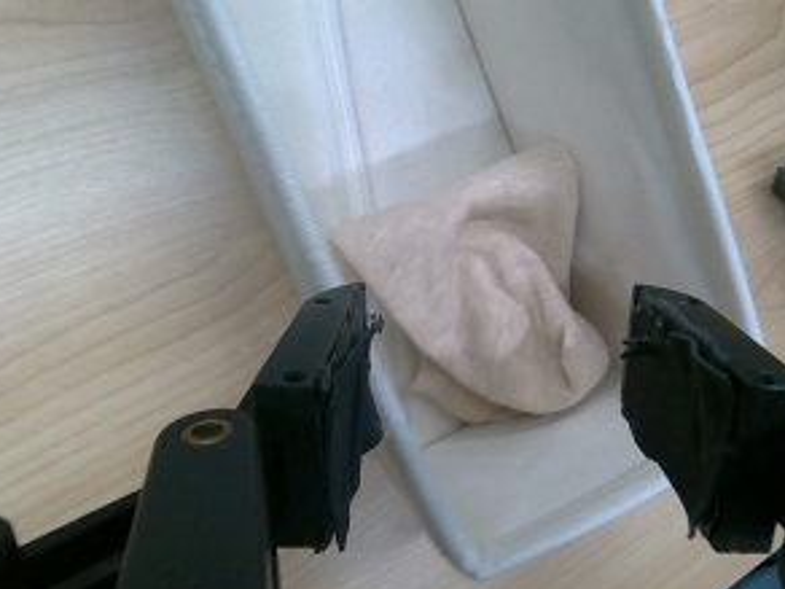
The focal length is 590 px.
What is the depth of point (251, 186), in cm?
21.4
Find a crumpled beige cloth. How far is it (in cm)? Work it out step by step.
Position in the image: (496, 289)
Endpoints: (448, 190), (540, 413)
Span in the image = √((540 - 448)² + (413 - 190)²) = 241 px
Physical span ≈ 8.3 cm
Distance = focal length × physical span / span in the image = 590 × 8.3 / 241 = 20.3 cm
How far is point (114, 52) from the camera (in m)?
0.197
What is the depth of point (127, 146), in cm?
20.0
